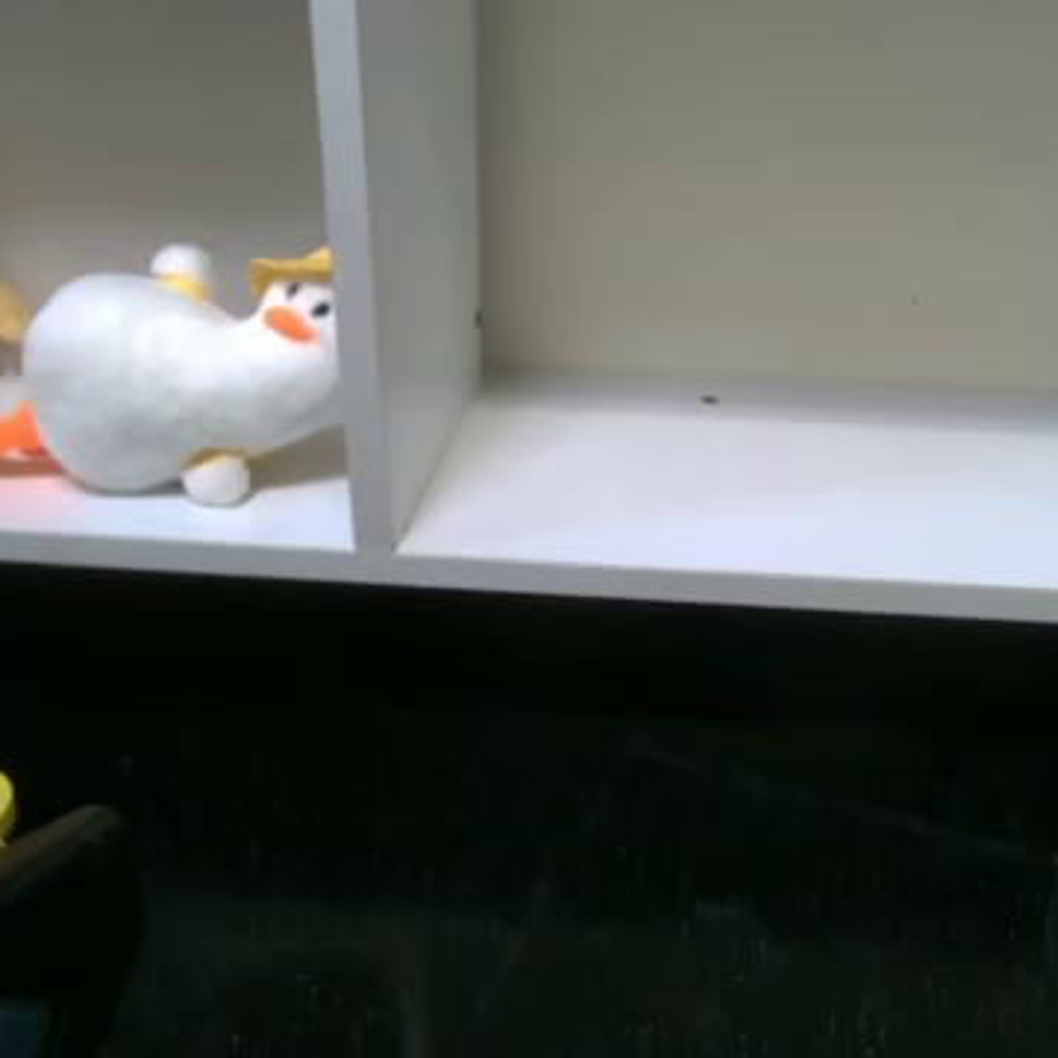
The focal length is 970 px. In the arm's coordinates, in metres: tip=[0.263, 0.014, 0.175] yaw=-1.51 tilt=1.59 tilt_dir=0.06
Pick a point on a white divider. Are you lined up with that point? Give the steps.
White divider: pixel (392, 265)
Going straight down, the gripper lands: below the picture
Error right in the picture ≈ -0.067 m
Error up in the picture ≈ 0.220 m
Picture right, in the arm's axes = (cos(yaw), sin(yaw)) = (cos(-1.51), sin(-1.51)) = (0.061, -0.998)
Picture up, in the arm's axes = (-sin(yaw), cos(yaw)) = (0.998, 0.061)
Move = error right * picture right + error up * picture up = -0.067 * (0.061, -0.998) + 0.220 * (0.998, 0.061) = (0.215, 0.080) m
Goal = tip + move = (0.263, 0.014) + (0.215, 0.080) = (0.478, 0.094) m
Distance to move = sqrt(0.215^2 + 0.080^2) = 0.229 m
Lined up (within 0.02 m)? 0.229 >= 0.02, so no
